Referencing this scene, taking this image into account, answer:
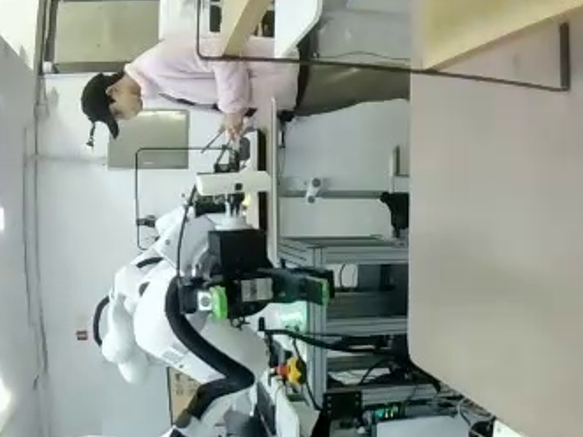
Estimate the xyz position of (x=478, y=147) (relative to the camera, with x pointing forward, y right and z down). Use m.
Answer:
(0.776, 0.234, -0.094)

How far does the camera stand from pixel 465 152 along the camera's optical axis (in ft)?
2.659

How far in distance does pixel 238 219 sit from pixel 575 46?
1.279 feet

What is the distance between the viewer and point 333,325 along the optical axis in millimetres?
2271

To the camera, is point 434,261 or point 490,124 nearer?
point 490,124

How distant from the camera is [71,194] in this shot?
18.768ft

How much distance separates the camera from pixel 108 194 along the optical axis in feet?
19.074

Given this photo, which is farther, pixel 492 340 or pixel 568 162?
pixel 492 340

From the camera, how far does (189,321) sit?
2.319ft

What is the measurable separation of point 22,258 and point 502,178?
5.162 m

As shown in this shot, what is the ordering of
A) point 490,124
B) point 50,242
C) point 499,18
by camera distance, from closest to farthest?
1. point 499,18
2. point 490,124
3. point 50,242

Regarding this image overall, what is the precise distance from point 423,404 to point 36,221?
4470 mm

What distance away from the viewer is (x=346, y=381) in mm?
2487

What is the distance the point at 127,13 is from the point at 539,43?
5758 mm

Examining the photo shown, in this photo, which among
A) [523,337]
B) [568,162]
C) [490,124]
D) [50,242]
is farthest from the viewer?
[50,242]

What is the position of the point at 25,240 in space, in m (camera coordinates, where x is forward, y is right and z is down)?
(5.344, -2.379, 0.146)

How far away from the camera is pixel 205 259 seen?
2.197 feet

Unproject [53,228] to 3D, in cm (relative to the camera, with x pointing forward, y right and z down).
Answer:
(570.7, -224.0, 4.9)

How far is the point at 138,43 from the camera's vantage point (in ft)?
19.279

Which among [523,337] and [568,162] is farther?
[523,337]

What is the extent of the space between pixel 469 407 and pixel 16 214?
418.6cm

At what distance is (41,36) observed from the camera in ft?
17.727

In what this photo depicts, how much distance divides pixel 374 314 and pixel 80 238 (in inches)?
160.40
